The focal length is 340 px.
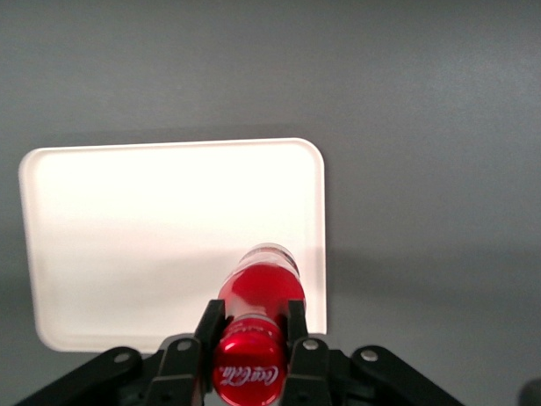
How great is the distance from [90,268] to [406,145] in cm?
43.0

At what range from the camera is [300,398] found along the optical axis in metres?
0.078

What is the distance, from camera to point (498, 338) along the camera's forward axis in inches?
16.14

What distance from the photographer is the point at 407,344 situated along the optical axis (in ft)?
1.381

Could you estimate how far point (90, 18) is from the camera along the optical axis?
0.410 m

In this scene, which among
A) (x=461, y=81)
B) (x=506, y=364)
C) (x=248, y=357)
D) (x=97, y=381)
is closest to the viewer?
(x=97, y=381)

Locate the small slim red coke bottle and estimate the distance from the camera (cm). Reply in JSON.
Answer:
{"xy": [259, 290], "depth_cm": 15.8}

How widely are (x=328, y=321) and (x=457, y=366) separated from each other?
170mm

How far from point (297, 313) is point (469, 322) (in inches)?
14.87

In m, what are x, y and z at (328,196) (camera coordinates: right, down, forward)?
(0.070, -0.008, 0.409)

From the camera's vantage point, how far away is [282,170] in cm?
40.8

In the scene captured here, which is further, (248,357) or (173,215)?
(173,215)

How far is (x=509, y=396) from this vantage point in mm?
417

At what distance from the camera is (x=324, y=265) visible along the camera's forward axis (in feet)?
1.357

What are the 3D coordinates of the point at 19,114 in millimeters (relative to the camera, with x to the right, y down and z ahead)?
(-321, -113, 431)

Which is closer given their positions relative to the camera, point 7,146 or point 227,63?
point 227,63

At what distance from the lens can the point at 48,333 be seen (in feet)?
1.518

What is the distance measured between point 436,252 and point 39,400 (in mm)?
411
